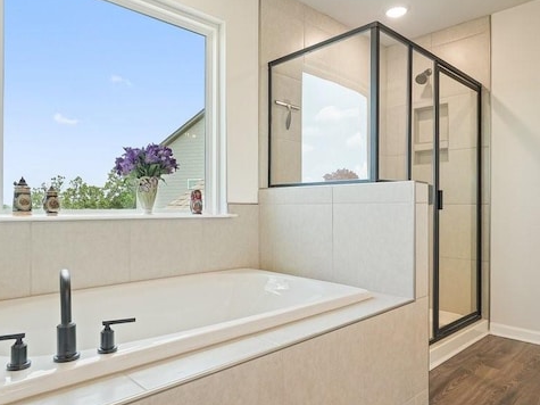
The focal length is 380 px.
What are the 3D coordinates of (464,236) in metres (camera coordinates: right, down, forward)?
(1.50, 0.26, 3.02)

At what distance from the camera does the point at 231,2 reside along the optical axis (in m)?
2.48

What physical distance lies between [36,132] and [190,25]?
1.12m

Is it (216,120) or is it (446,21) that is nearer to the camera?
(216,120)

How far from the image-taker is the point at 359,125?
2.21 metres

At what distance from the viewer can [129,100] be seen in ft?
7.31

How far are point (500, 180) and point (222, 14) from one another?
2.37 metres

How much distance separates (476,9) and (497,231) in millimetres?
1703

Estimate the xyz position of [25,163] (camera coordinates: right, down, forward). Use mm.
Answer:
(-1188, -190, 1835)

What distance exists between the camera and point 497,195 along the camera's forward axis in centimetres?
303

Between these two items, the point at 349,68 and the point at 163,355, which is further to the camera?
the point at 349,68

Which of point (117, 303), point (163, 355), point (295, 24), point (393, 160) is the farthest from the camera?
point (295, 24)

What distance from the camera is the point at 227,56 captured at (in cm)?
247

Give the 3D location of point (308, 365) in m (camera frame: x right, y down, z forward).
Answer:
(0.13, 0.55, 1.29)

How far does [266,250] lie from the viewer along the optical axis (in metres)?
2.60

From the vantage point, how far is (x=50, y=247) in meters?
1.76

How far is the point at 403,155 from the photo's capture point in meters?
2.22

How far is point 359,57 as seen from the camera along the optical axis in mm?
2183

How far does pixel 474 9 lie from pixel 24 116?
3.17 meters

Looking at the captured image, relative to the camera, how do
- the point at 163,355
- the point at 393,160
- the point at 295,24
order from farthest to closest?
the point at 295,24
the point at 393,160
the point at 163,355

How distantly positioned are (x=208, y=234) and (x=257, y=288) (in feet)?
1.55

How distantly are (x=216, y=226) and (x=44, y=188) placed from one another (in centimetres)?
97

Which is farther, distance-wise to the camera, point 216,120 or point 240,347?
point 216,120
